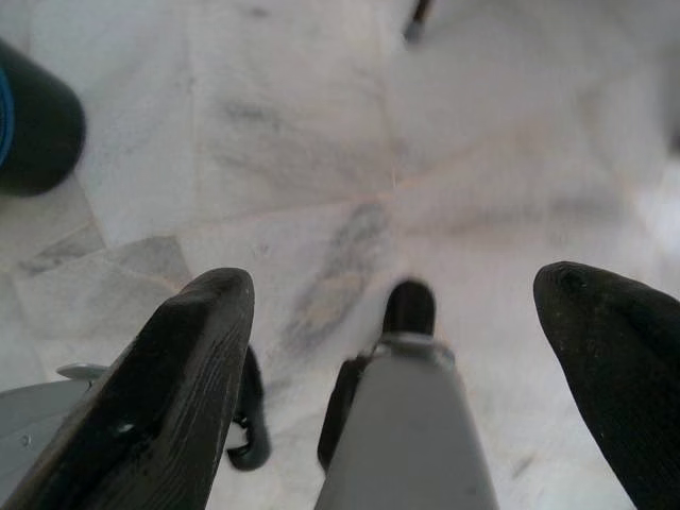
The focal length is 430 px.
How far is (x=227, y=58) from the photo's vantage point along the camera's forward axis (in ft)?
2.333

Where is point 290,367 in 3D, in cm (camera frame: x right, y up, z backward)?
(-7.2, -19.2, -67.5)

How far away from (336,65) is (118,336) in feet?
1.893

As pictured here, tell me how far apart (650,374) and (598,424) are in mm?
20

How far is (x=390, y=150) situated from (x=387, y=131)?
0.030m

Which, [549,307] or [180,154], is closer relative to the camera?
[549,307]

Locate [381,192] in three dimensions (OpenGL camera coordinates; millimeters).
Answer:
(69, 79, -663)

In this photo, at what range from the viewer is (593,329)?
0.257 ft

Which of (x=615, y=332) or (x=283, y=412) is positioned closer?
(x=615, y=332)

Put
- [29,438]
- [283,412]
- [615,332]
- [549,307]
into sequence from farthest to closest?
1. [283,412]
2. [29,438]
3. [549,307]
4. [615,332]

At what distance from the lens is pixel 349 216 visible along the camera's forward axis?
66.9 centimetres

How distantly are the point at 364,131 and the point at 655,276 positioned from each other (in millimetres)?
474

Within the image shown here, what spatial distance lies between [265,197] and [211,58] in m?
0.250

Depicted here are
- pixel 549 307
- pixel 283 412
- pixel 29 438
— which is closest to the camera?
pixel 549 307

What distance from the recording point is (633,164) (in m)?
0.623

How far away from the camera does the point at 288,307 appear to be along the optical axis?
677 mm

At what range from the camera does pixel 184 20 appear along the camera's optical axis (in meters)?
0.727

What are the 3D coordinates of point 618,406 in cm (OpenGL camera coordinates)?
(4.8, -2.8, -7.3)

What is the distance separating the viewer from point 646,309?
0.069 meters

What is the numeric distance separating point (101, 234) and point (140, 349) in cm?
77.7

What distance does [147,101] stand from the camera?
0.734 metres

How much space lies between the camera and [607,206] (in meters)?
0.625

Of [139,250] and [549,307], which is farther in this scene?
[139,250]
